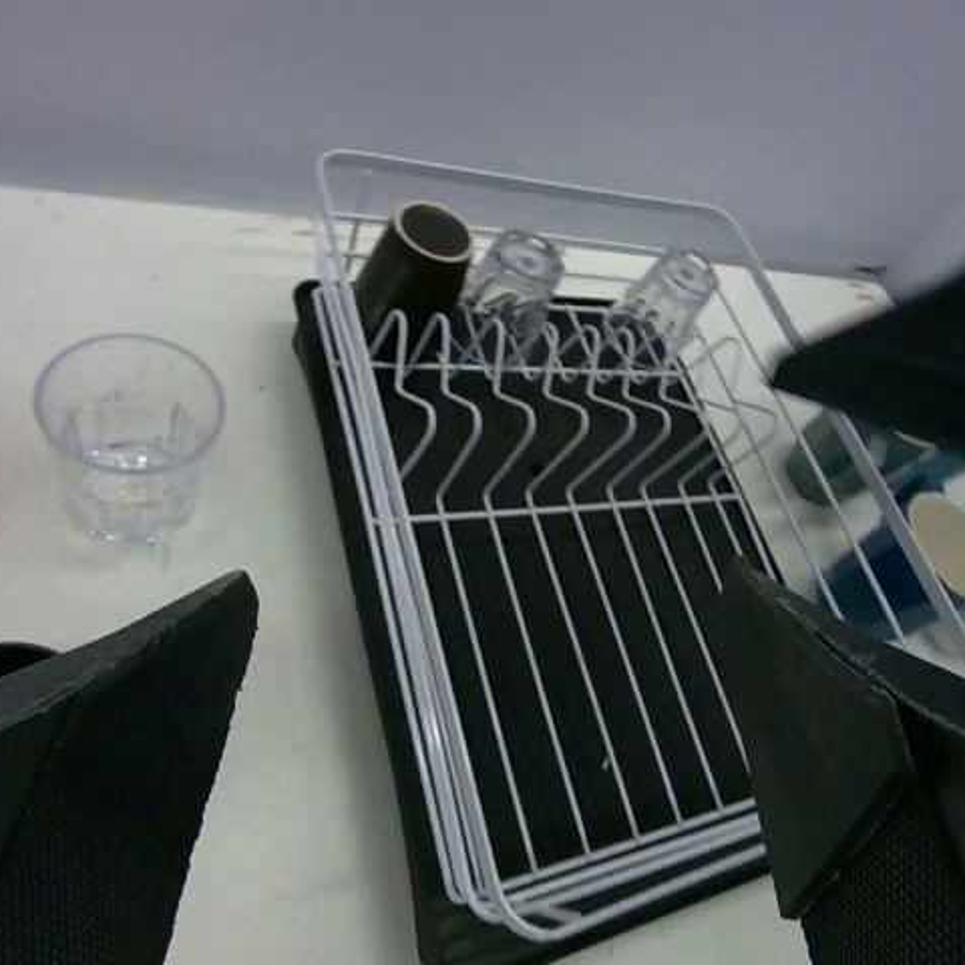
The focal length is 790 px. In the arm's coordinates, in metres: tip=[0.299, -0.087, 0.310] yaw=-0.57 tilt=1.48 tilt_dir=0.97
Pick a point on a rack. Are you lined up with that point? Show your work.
Rack: at (563, 491)
Going straight down, the gripper lands at: (272, 885)
Gap right in the image ≈ 0.131 m
Gap up in the image ≈ 0.228 m
Image right, in the arm's axes = (cos(yaw), sin(yaw)) = (cos(-0.57), sin(-0.57)) = (0.842, -0.540)
Image up, in the arm's axes = (-sin(yaw), cos(yaw)) = (0.540, 0.842)
Move = gap right × image right + gap up × image up = 0.131 × (0.842, -0.540) + 0.228 × (0.540, 0.842) = (0.233, 0.121) m
New position = tip + move = (0.299, -0.087) + (0.233, 0.121) = (0.532, 0.034) m
Distance to move = √(0.233² + 0.121²) = 0.263 m
Lined up (within 0.02 m)? 0.263 ≥ 0.02, so no
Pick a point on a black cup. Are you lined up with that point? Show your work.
Black cup: at (421, 260)
Going straight down, the gripper lands at: (272, 885)
Gap right in the image ≈ 0.006 m
Gap up in the image ≈ 0.294 m
Image right, in the arm's axes = (cos(yaw), sin(yaw)) = (cos(-0.57), sin(-0.57)) = (0.842, -0.540)
Image up, in the arm's axes = (-sin(yaw), cos(yaw)) = (0.540, 0.842)
Move = gap right × image right + gap up × image up = 0.006 × (0.842, -0.540) + 0.294 × (0.540, 0.842) = (0.164, 0.244) m
New position = tip + move = (0.299, -0.087) + (0.164, 0.244) = (0.463, 0.157) m
Distance to move = √(0.164² + 0.244²) = 0.294 m
Lined up (within 0.02 m)? 0.294 ≥ 0.02, so no
